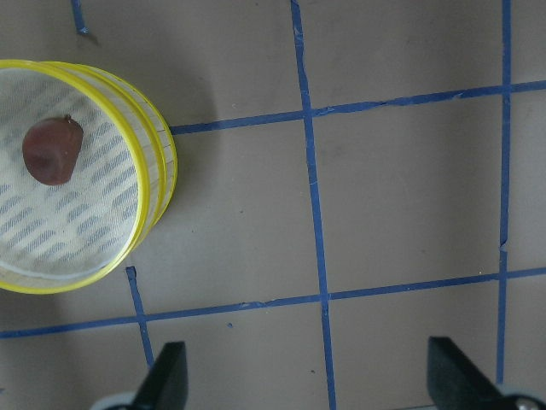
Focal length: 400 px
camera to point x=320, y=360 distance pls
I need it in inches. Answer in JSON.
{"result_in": 21.5}
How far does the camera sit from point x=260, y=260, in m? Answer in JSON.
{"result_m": 0.511}
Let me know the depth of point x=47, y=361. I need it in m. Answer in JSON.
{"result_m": 0.540}
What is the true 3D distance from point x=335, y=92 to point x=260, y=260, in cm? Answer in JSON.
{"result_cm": 22.7}
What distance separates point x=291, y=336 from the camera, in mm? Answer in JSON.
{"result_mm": 536}
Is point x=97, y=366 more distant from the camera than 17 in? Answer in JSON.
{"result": true}
